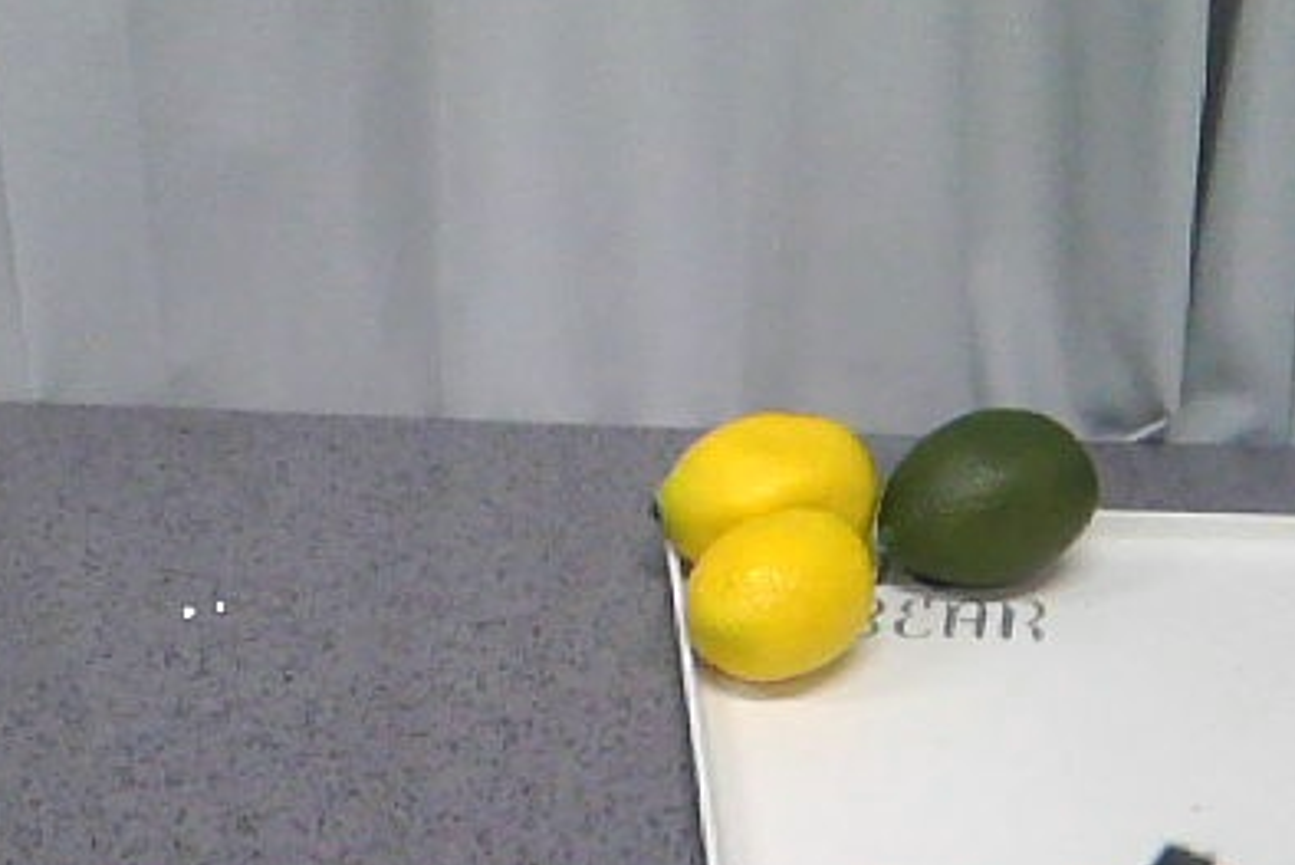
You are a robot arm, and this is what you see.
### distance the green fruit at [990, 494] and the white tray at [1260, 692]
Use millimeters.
Roughly 118 mm

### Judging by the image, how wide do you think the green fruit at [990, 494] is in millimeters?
Roughly 77 mm

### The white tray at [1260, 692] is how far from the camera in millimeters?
Roughly 580 mm

